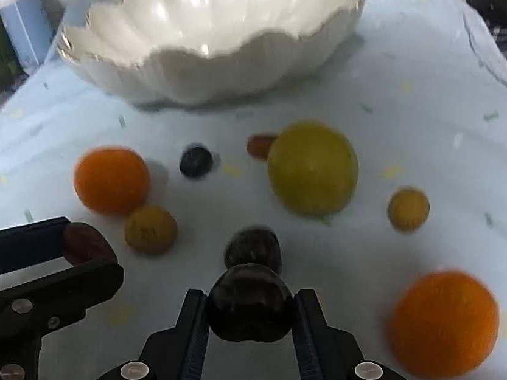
- Camera distance of the green round fruit located at (313, 168)?
A. 33.2 centimeters
B. 17.8 centimeters
- B. 17.8 centimeters
- Find the depth of the pale blue cloth.
A. 10.8 centimeters
B. 25.2 centimeters
C. 16.5 centimeters
D. 7.0 centimeters
- B. 25.2 centimeters
- Straight-line distance, the white scalloped bowl located at (158, 61) to the green round fruit located at (313, 168)?
A. 3.0 centimeters
B. 6.0 centimeters
C. 12.1 centimeters
- C. 12.1 centimeters
- open gripper how much for the green round fruit located at (313, 168)?
A. 2.4 centimeters
B. 4.7 centimeters
C. 3.4 centimeters
D. 6.7 centimeters
- B. 4.7 centimeters
